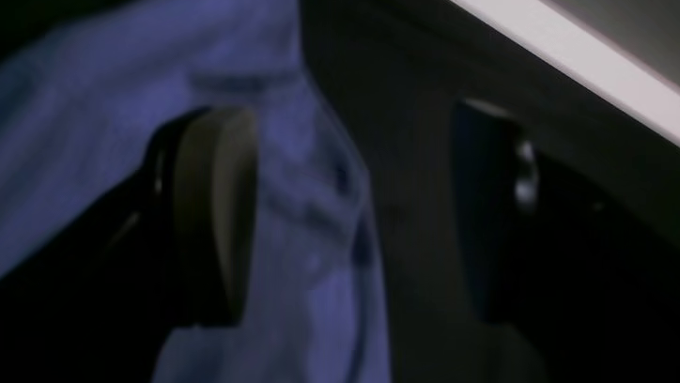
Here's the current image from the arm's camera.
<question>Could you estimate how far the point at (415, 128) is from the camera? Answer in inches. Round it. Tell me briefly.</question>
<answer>Close to 14 inches.</answer>
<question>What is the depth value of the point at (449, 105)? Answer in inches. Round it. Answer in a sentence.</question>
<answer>It's roughly 14 inches from the lens.</answer>
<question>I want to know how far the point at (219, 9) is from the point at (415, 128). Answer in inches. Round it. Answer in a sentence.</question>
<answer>That's roughly 6 inches.</answer>
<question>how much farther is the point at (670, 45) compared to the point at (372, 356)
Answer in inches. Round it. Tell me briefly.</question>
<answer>Estimated 5 inches.</answer>
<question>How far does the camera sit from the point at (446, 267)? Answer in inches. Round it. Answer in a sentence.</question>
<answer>It's 13 inches away.</answer>
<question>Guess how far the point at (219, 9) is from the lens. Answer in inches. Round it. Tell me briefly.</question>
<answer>Close to 12 inches.</answer>
